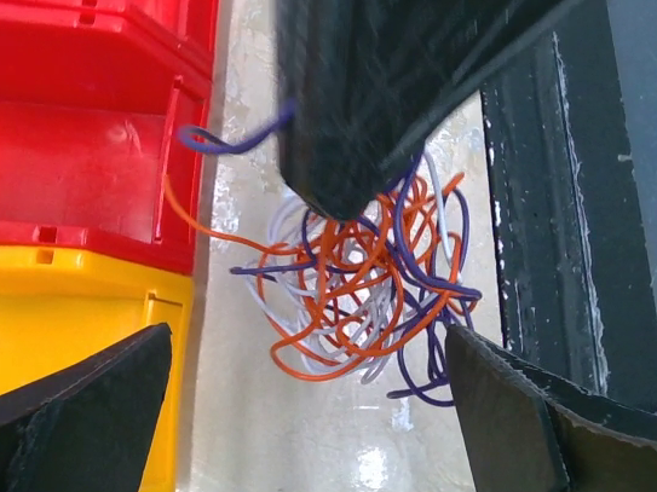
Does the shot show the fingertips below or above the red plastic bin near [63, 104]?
below

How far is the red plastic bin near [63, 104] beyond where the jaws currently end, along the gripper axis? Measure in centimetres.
19.2 centimetres

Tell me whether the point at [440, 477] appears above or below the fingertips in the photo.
below

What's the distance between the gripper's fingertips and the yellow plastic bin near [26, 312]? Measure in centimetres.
20.7 centimetres

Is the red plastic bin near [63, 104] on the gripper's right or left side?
left

